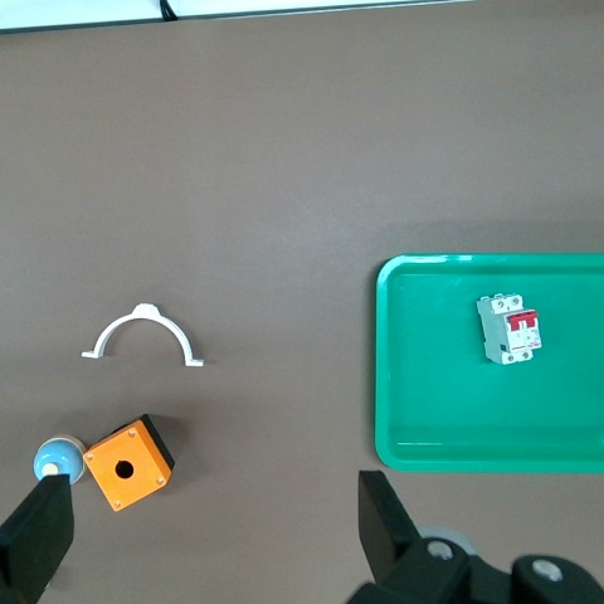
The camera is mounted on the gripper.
If the white clip slid into the white circuit breaker, which way would the white circuit breaker get knocked from the camera's view, right or left?
Answer:
right
Within the frame, could more equal-width items be lined up side by side to the left of the white circuit breaker than to its right?
Answer:
yes
To centre the white clip, which direction would be productive to pan, right or left?
Answer:
left
